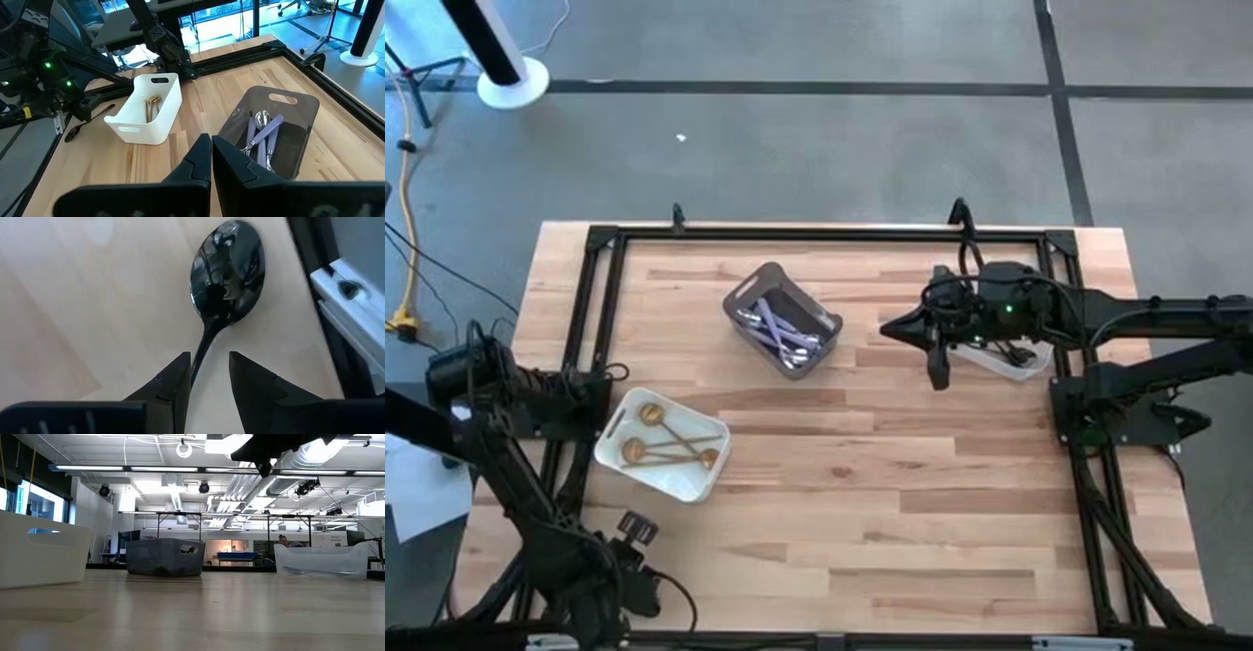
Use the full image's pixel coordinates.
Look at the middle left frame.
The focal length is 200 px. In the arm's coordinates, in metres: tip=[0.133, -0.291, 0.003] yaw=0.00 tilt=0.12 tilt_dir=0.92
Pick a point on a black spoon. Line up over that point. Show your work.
Black spoon: pixel (225, 274)
Spot straight below the gripper: (209, 352)
Offset right in the image ~ 0.009 m
Offset up in the image ~ 0.047 m
Image right, in the arm's axes = (cos(yaw), sin(yaw)) = (cos(0.00), sin(0.00)) = (1.000, 0.000)
Image up, in the arm's axes = (-sin(yaw), cos(yaw)) = (0.000, 1.000)
Move = offset right * image right + offset up * image up = 0.009 * (1.000, 0.000) + 0.047 * (0.000, 1.000) = (0.009, 0.047) m
Goal = tip + move = (0.133, -0.291) + (0.009, 0.047) = (0.142, -0.244) m
Length of the move = sqrt(0.009**2 + 0.047**2) = 0.048 m
Lined up before moving (within 0.02 m)? 0.048 >= 0.02, so no
